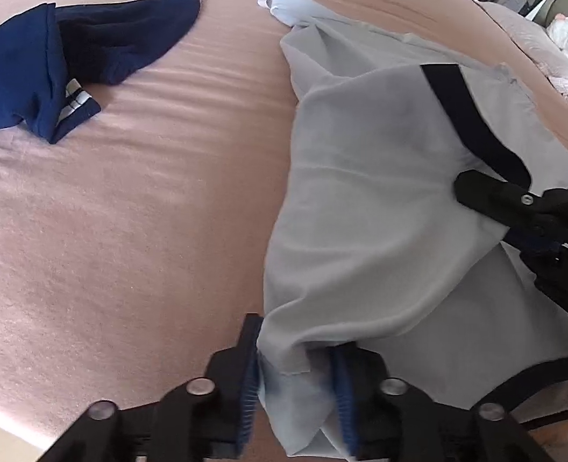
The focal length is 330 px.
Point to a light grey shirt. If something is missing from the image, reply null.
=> (369, 202)
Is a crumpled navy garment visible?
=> yes
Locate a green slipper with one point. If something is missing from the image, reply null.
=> null
